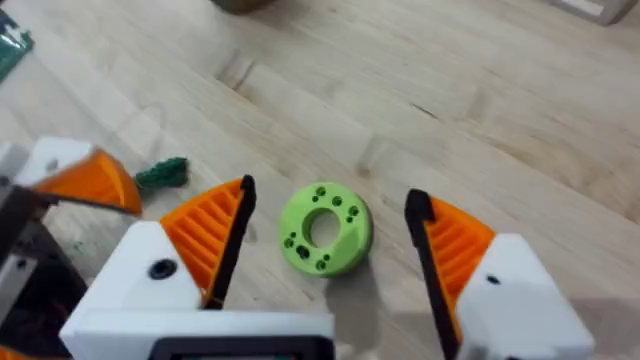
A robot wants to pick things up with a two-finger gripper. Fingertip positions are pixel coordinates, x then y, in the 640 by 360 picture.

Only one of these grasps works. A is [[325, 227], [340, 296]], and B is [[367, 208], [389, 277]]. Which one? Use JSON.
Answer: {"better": "A", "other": "finger_hits_object"}

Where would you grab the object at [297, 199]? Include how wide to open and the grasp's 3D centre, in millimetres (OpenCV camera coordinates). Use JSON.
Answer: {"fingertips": [[328, 226], [350, 179]], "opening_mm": 51, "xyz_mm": [15, 28, 355]}

